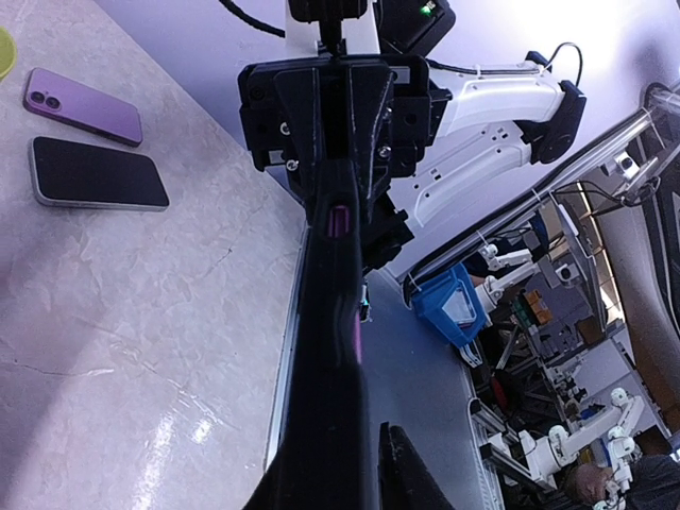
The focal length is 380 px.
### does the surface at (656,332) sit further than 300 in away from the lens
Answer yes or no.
no

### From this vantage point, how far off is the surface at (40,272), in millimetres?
201 mm

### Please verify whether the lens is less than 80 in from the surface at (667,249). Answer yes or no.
no

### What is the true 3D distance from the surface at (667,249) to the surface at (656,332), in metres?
1.048 m

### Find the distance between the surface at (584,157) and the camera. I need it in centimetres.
64.6 cm

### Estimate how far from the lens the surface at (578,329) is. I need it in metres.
3.248 m

